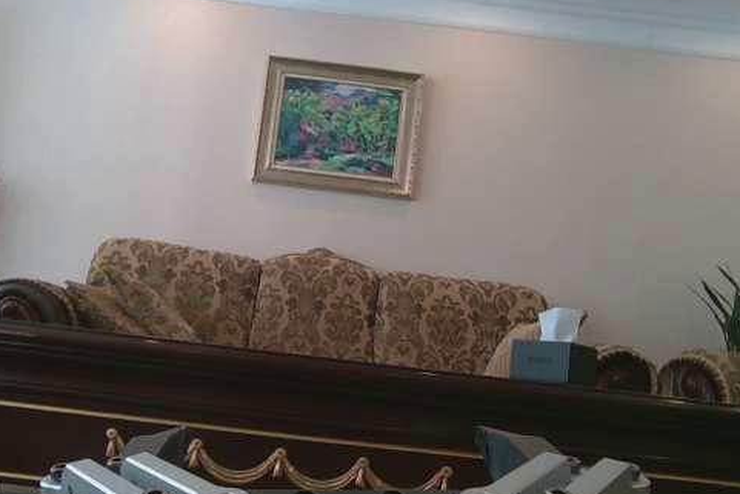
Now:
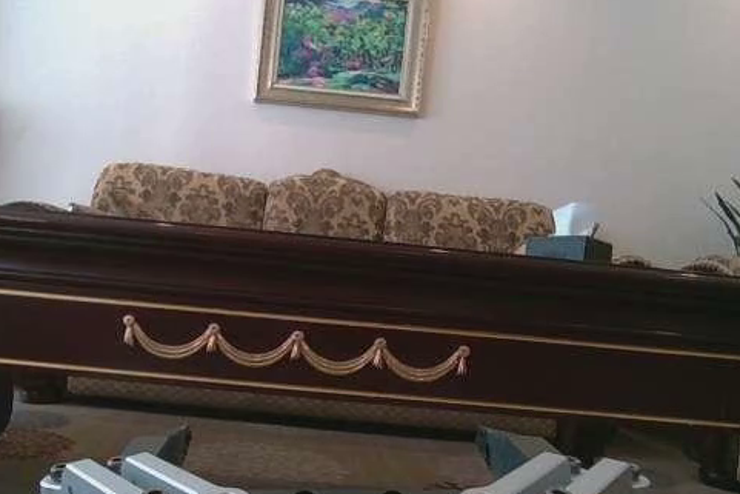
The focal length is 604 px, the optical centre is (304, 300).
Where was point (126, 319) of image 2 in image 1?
[110, 432]
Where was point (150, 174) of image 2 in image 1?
[146, 250]
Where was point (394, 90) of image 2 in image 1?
[388, 173]
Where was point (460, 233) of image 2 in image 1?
[452, 315]
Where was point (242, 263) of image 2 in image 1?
[228, 380]
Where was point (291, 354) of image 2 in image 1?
[273, 472]
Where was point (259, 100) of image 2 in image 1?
[256, 180]
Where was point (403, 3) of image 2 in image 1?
[398, 92]
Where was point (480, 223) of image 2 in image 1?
[471, 306]
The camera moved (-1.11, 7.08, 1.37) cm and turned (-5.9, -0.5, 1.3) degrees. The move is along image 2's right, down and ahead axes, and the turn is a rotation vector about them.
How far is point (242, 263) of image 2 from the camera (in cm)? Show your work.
Same point in image 1: (228, 380)
Lens distortion: small
Corrected for the turn = (228, 380) rotated by (5.9, 0.5, -1.3) degrees = (235, 319)
Parallax in y = 319 - 263 = 56 px
Pixels from centre = 319 - 300 = 19 px
Depth = (focal length · move down - pixels from centre · move ahead) / parallax = (604 · 7.08 - 19 · 1.37) / 56 = (4276.32 - 26.03) / 56 = 4250.29 / 56 = 75.9 cm
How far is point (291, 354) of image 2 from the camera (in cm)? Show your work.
Same point in image 1: (273, 472)
Lens distortion: small
Corrected for the turn = (273, 472) rotated by (5.9, 0.5, -1.3) degrees = (282, 407)
Parallax in y = 407 - 354 = 53 px
Pixels from centre = 407 - 300 = 107 px
Depth = (focal length · move down - pixels from centre · move ahead) / parallax = (604 · 7.08 - 107 · 1.37) / 53 = (4276.32 - 146.59) / 53 = 4129.73 / 53 = 77.9 cm
